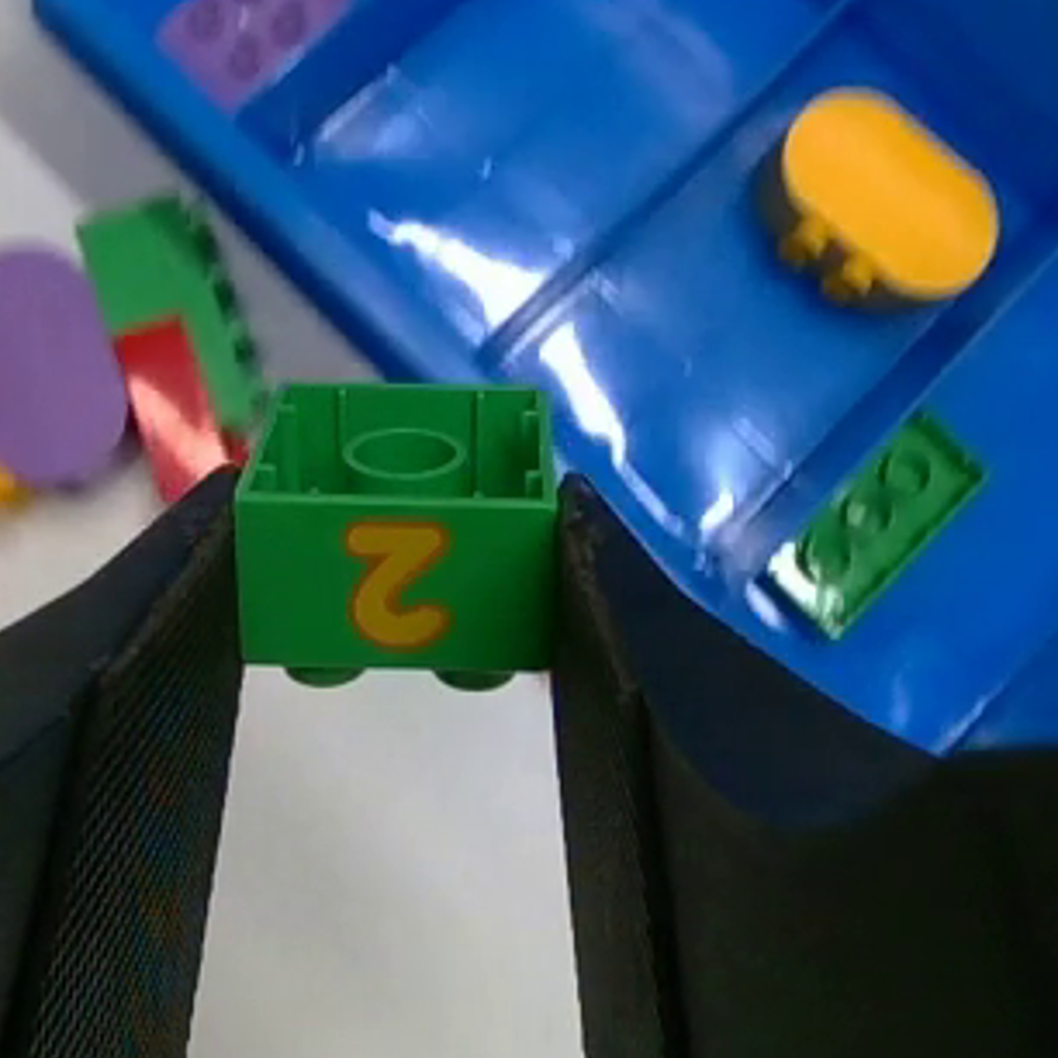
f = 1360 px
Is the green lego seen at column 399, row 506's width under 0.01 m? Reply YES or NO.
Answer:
NO
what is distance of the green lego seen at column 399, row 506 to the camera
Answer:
~13.0 cm
